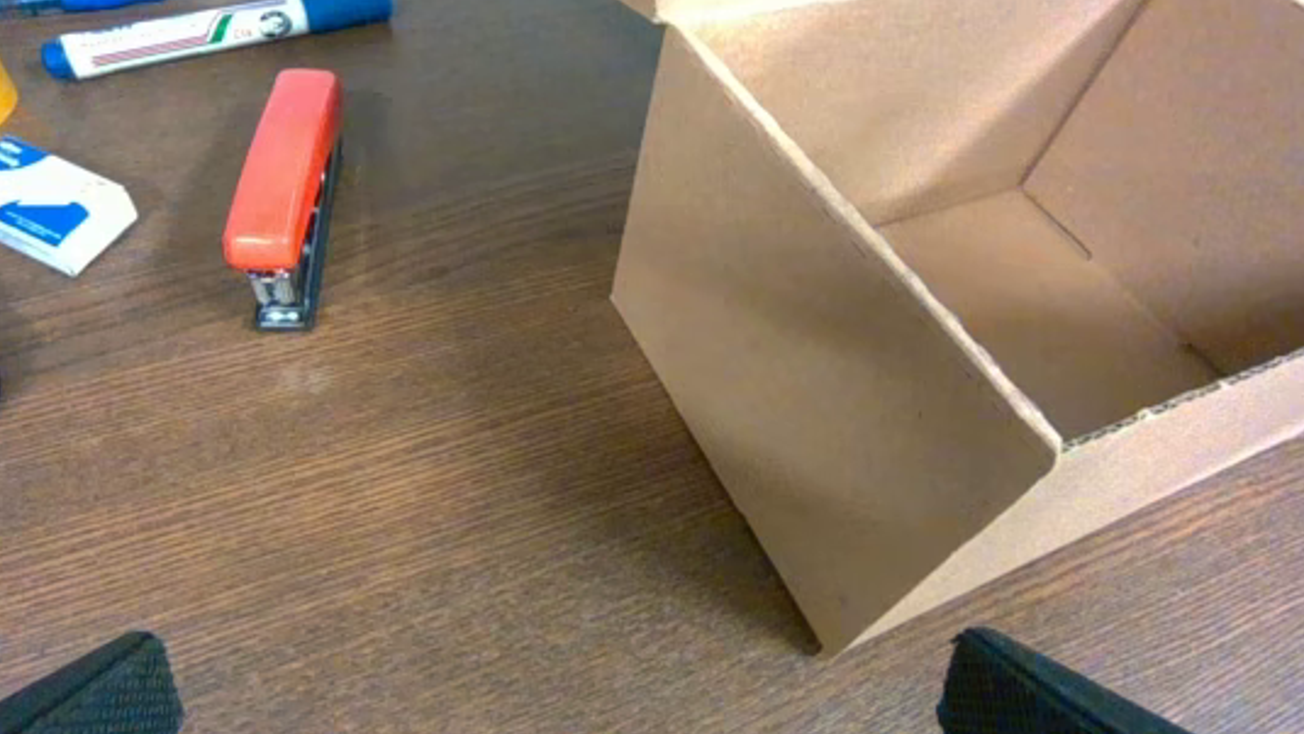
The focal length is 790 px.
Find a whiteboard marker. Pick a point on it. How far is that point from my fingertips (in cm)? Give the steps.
Where the fingertips would meet: pixel (560, 672), depth ≈ 9.5 cm
Whiteboard marker: pixel (93, 52), depth ≈ 30.1 cm
Ahead = object depth − fingertip depth = 30.1 − 9.5 = 20.6 cm
Right of the fingertips ≈ -18.1 cm
Down from the fingertips ≈ -16.4 cm
Total distance = √(ahead² + right² + down²) = √(20.6² + (-18.1)² + (-16.4)²) = 32.0 cm
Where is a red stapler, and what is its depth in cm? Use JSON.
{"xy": [279, 220], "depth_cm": 22.1}
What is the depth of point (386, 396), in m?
0.239
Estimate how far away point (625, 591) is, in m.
0.212
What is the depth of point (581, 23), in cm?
36.5
